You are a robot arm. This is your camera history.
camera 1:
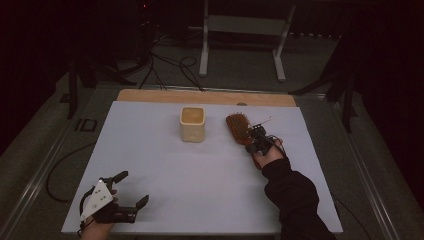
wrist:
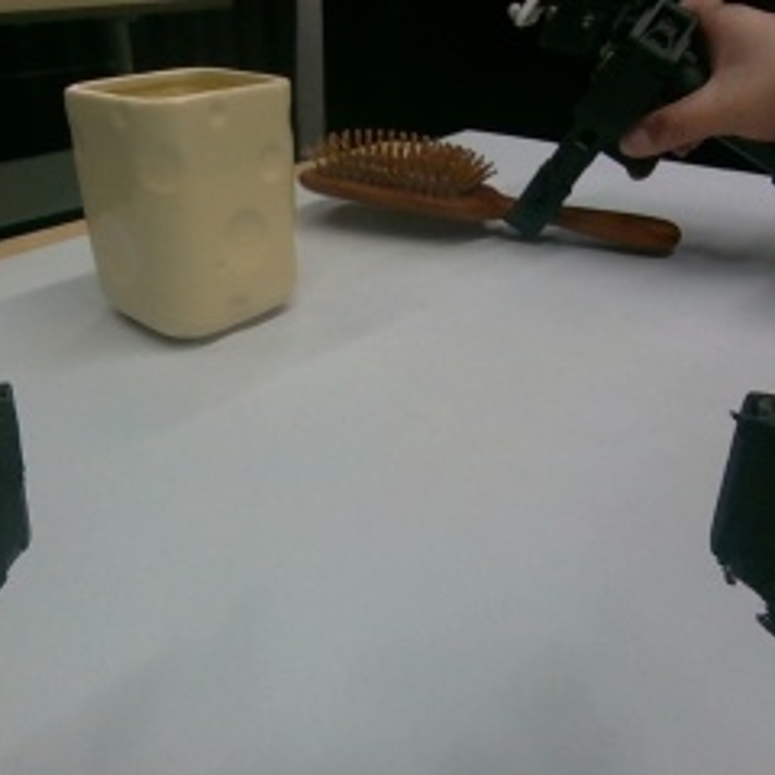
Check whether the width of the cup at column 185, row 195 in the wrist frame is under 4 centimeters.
No.
